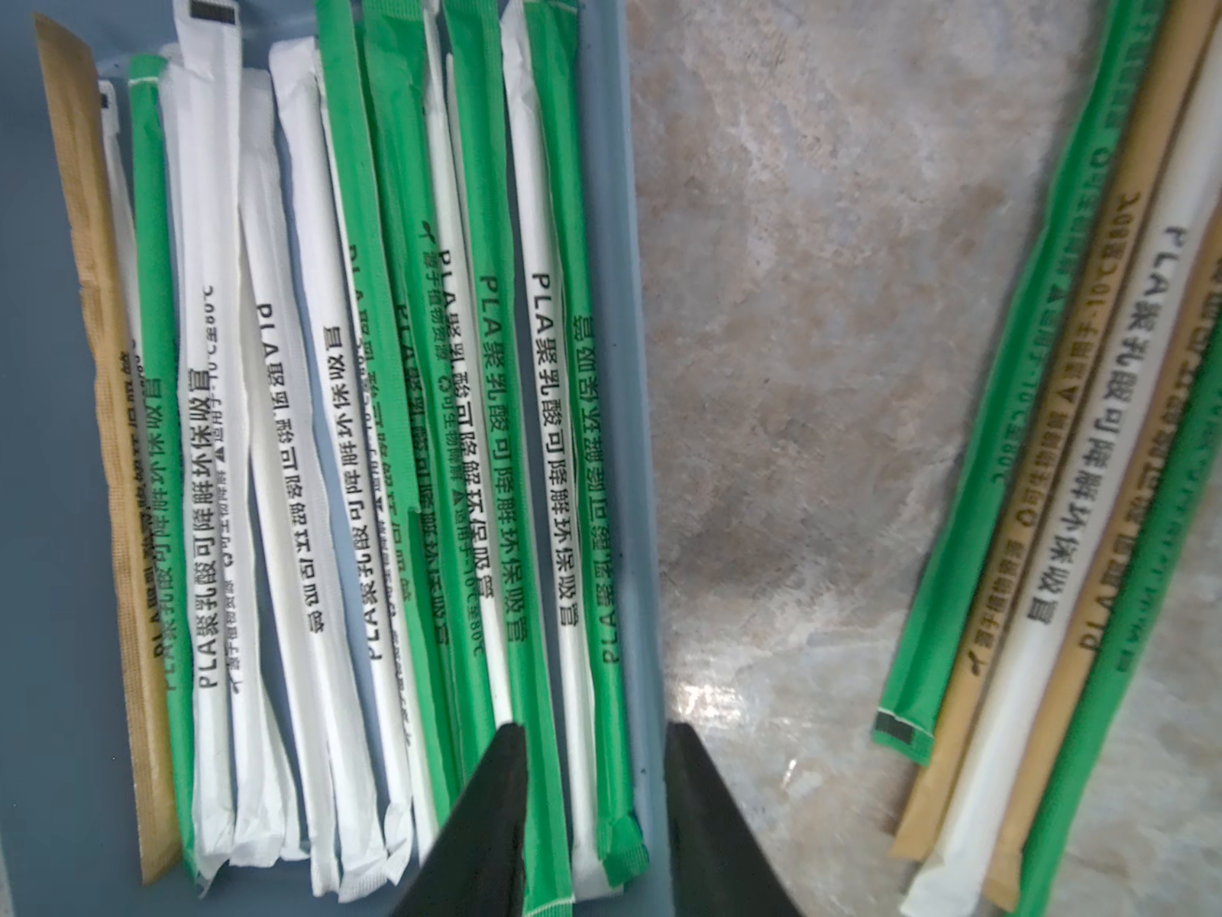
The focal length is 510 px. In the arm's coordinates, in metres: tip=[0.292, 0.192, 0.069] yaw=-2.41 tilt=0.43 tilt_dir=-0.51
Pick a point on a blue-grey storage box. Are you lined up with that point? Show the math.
Blue-grey storage box: pixel (8, 403)
Going straight down, the gripper lands at: (646, 636)
Offset right in the picture: about -0.182 m
Offset up in the picture: about 0.062 m
Picture right, in the arm's axes = (cos(yaw), sin(yaw)) = (cos(-2.41), sin(-2.41)) = (-0.744, -0.668)
Picture up, in the arm's axes = (-sin(yaw), cos(yaw)) = (0.668, -0.744)
Move = offset right * picture right + offset up * picture up = -0.182 * (-0.744, -0.668) + 0.062 * (0.668, -0.744) = (0.177, 0.075) m
Goal = tip + move = (0.292, 0.192) + (0.177, 0.075) = (0.469, 0.267) m
Length of the move = sqrt(0.177^2 + 0.075^2) = 0.192 m
Lined up (within 0.02 m)? 0.192 >= 0.02, so no
